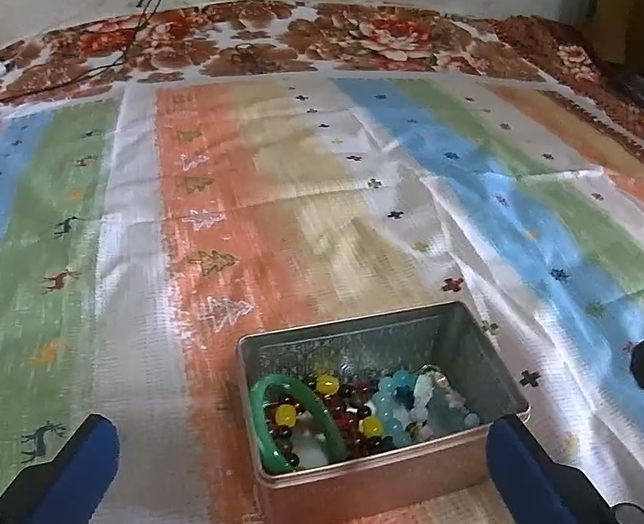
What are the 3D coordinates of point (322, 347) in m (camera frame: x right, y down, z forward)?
(0.000, 0.050, 0.263)

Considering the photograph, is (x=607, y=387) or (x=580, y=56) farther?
(x=580, y=56)

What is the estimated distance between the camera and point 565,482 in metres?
0.075

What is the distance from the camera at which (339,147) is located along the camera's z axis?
57.4 centimetres

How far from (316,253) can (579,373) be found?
0.815ft

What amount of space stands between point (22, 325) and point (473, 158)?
556 millimetres

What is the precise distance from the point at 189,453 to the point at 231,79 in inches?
27.89

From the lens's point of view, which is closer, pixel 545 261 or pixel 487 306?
pixel 487 306

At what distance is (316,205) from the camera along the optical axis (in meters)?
0.465

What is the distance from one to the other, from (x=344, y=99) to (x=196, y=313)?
50.9 cm

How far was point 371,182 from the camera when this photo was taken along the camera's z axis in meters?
0.508

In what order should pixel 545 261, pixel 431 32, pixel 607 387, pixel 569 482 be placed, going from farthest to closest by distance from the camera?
pixel 431 32
pixel 545 261
pixel 607 387
pixel 569 482

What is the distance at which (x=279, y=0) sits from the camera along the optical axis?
1012mm

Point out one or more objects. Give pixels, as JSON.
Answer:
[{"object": "green bangle", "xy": [267, 398]}]

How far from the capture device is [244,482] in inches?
9.34

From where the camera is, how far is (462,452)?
20.3 cm

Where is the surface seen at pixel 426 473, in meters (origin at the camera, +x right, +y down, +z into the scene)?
(0.053, 0.105, 0.207)

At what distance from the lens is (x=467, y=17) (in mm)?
1110
